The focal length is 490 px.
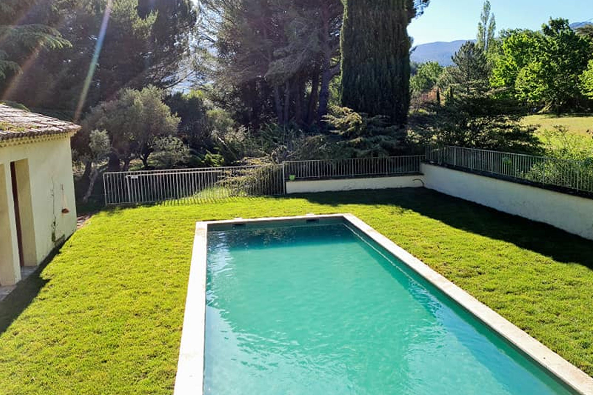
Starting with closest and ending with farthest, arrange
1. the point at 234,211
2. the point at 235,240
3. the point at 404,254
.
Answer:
the point at 404,254 < the point at 235,240 < the point at 234,211

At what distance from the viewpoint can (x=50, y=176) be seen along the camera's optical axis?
1128 cm

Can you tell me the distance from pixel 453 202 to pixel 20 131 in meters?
12.2

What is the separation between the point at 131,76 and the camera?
25987 mm

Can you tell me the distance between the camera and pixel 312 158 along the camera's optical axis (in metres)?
18.8

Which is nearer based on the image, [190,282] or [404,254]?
[190,282]

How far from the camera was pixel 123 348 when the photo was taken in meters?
5.94

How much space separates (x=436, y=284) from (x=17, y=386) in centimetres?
607

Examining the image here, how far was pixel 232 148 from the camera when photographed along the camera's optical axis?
2189cm

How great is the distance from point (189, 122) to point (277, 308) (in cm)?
1832

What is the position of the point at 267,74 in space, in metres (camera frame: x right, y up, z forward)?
(-1.50, 6.36, 25.60)

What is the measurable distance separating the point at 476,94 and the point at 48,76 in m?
17.9

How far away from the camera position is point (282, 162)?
18.5 metres

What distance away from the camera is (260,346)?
689 centimetres

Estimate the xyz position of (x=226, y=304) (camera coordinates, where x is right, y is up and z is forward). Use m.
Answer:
(-1.22, -1.86, 8.54)

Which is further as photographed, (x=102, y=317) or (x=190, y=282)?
(x=190, y=282)

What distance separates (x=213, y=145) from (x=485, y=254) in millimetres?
16755

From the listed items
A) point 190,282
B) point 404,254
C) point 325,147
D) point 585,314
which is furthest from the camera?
point 325,147

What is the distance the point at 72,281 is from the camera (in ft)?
28.6

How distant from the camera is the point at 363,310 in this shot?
8.07 metres

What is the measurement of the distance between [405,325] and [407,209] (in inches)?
311

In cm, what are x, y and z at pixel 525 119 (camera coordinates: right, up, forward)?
(1667, 563, 3581)

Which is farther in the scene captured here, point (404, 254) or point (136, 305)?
point (404, 254)
